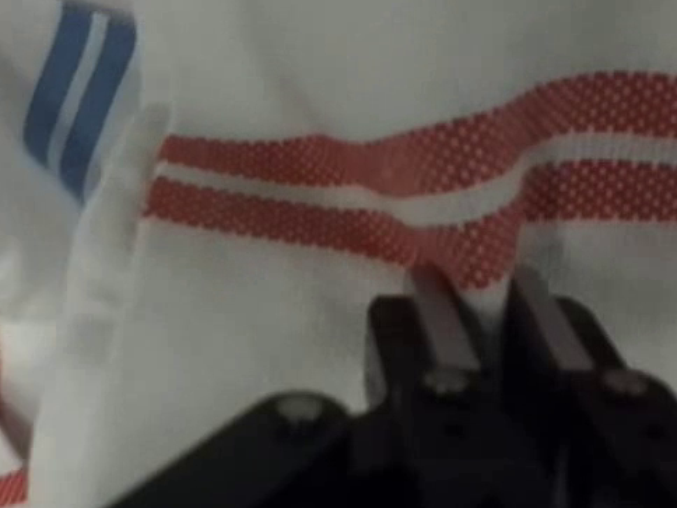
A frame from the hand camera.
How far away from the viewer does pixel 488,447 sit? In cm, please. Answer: 11.6
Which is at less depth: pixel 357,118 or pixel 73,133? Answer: pixel 357,118
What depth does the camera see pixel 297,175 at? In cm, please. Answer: 18.5
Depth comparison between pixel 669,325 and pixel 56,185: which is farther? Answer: pixel 56,185
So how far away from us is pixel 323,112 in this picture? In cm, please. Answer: 18.0
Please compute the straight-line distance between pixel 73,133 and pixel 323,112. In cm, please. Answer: 17.3
